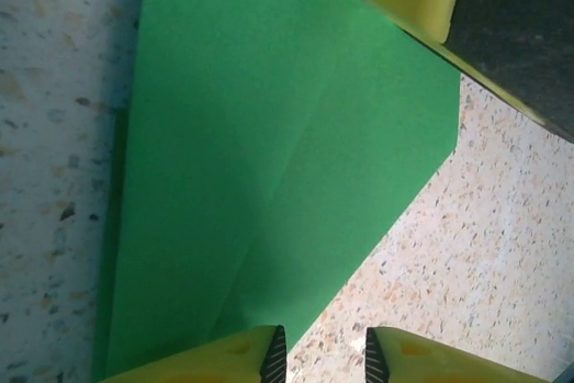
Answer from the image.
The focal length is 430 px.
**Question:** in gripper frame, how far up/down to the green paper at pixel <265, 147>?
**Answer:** 1.5 in up

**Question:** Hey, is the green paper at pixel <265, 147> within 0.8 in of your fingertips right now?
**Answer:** no

